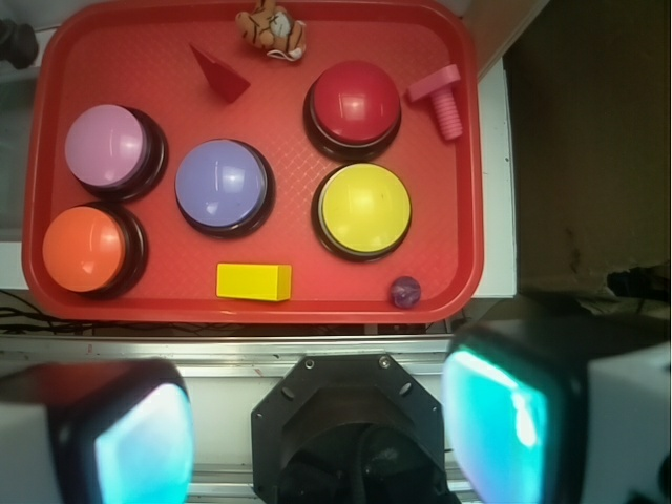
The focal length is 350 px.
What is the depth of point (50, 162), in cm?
30.7
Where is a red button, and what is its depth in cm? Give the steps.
Pixel: (353, 102)
Edge pixels: (313, 111), (398, 94)
Size in pixels = √((398 − 313)² + (111 − 94)²) = 87 px
Actual size ≈ 7.2 cm
Distance from the camera = focal length × actual size ÷ size in pixels = 350 × 7.2 ÷ 87 = 29.0 cm
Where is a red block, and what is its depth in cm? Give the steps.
Pixel: (219, 76)
Edge pixels: (194, 56), (241, 95)
Size in pixels = √((241 − 194)² + (95 − 56)²) = 61 px
Actual size ≈ 5.0 cm
Distance from the camera = focal length × actual size ÷ size in pixels = 350 × 5.0 ÷ 61 = 28.7 cm
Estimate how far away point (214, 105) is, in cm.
31.1
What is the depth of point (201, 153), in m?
0.28
